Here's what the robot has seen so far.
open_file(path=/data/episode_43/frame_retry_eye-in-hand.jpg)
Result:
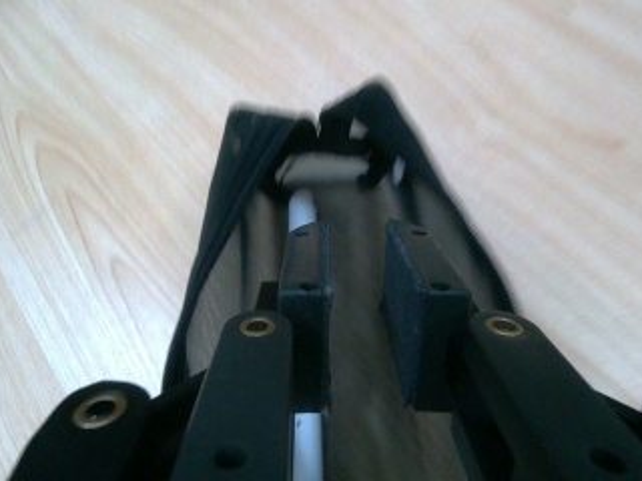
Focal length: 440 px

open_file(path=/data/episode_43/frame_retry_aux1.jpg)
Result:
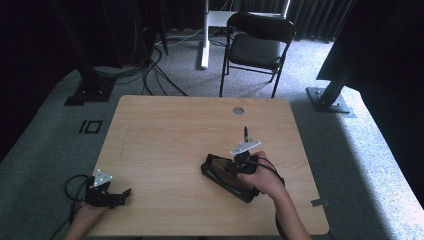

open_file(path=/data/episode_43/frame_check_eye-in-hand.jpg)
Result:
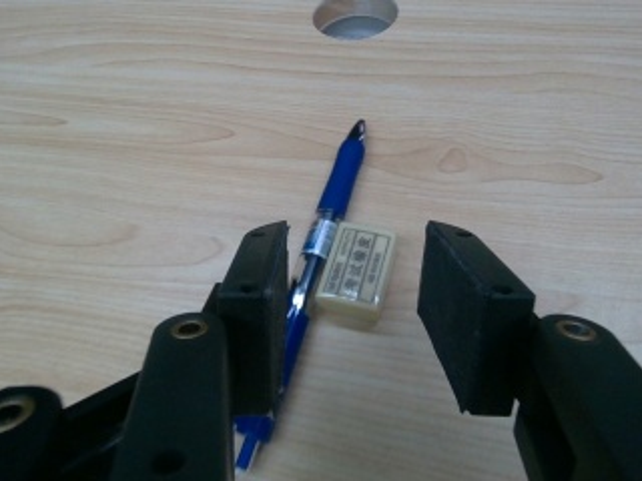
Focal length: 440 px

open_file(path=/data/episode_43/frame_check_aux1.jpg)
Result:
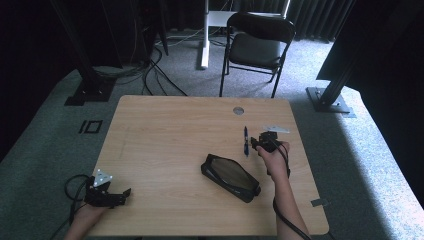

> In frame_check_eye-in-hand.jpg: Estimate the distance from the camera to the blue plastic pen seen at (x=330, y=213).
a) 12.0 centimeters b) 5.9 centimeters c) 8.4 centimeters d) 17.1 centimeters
d
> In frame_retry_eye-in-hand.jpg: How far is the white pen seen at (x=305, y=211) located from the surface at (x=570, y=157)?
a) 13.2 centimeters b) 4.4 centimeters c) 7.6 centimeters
a
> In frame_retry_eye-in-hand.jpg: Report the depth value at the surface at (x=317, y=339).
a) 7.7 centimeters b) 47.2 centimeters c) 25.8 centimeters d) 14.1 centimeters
a
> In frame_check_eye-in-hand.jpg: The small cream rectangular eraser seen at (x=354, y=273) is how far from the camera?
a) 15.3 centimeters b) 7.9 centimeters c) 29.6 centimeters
a
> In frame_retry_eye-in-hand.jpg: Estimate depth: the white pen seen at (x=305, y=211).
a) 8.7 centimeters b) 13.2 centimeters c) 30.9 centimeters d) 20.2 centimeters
d
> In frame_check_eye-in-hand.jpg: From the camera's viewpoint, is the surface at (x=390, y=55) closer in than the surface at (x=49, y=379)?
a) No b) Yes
a
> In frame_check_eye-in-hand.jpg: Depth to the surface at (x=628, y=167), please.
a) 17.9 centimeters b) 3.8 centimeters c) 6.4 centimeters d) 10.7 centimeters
a
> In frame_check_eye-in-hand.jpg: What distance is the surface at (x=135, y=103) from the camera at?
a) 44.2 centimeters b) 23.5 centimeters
b
